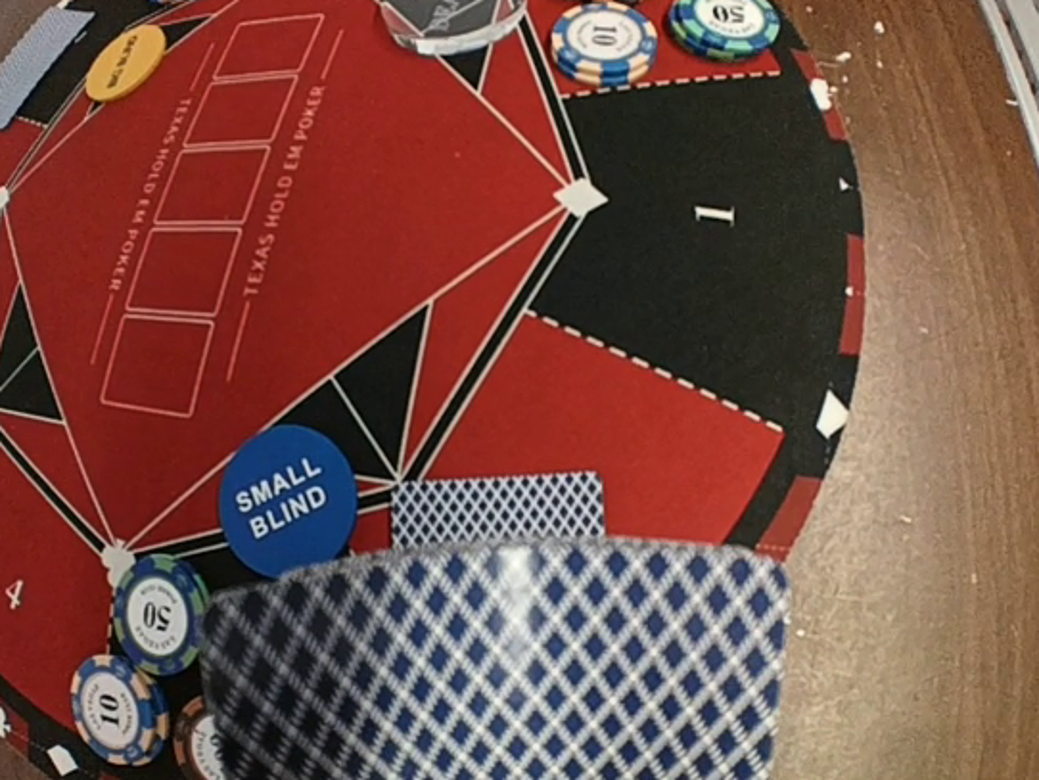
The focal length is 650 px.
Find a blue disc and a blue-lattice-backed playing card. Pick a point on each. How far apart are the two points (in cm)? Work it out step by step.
Blue disc: pixel (288, 499), depth ≈ 19.1 cm
Blue-lattice-backed playing card: pixel (553, 504), depth ≈ 18.6 cm
Offset across the image ≈ 8.1 cm
Depth offset = 19.1 - 18.6 = 0.5 cm
Total distance = sqrt(offset across the image^2 + depth offset^2) = sqrt(8.1^2 + 0.5^2) = 8.1 cm
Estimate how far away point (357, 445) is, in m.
0.196
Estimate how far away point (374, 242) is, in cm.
21.0
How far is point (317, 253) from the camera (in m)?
0.211
